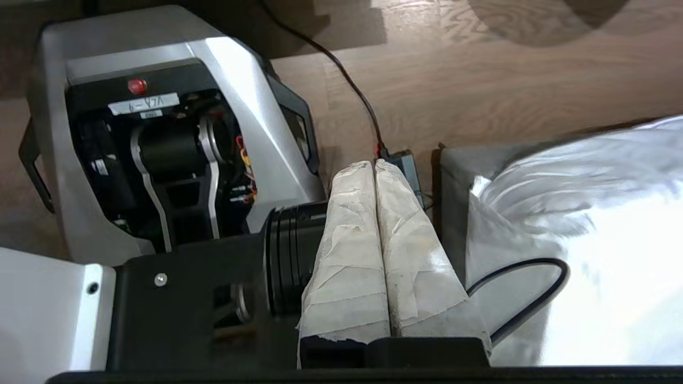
### Which one's nearer, the spot at pixel <150, 36> or the spot at pixel <374, 87>? Answer in a sentence.
The nearer one is the spot at pixel <150, 36>.

### For this image, determine the depth of the spot at pixel <88, 71>. Tell me briefly.
60.8 cm.

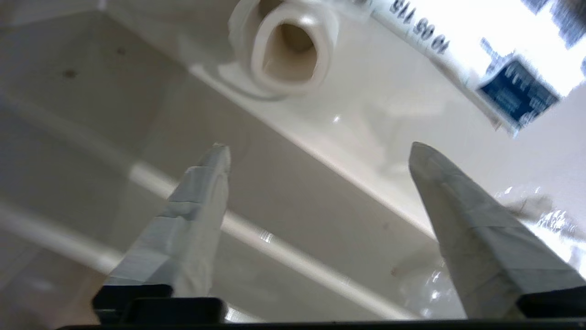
### Which one's nearer, the spot at pixel <361, 202> or the spot at pixel <495, 94>? Answer in a sentence.
The nearer one is the spot at pixel <495, 94>.

### For this image, determine the depth of the spot at pixel <208, 37>. Tell me briefly.
29.8 cm.

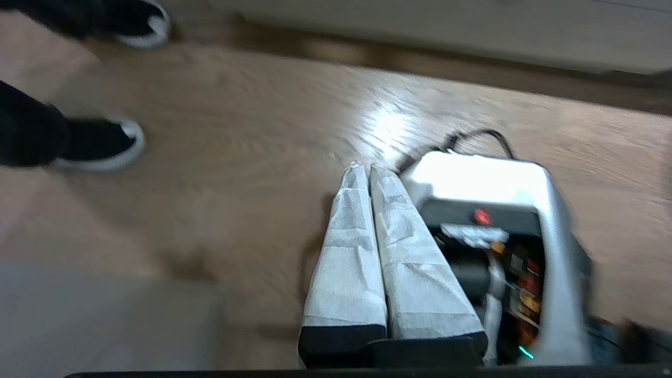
### Which one's nearer, the spot at pixel <537, 150> or the spot at pixel <499, 304>? Answer in a sentence.
The nearer one is the spot at pixel <499, 304>.

### For this image, determine the depth of the spot at pixel <606, 185>. Tell me briefly.
97.0 cm.

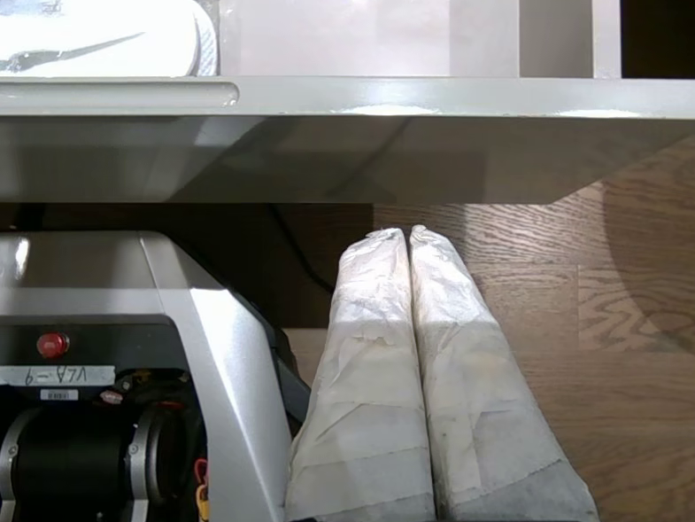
### Which one's nearer, the spot at pixel <281, 322> or the spot at pixel <8, 129>? Answer in a sentence.
The nearer one is the spot at pixel <8, 129>.

### For this image, determine the depth of the spot at pixel <49, 338>. Tell me briefly.
59.1 cm.

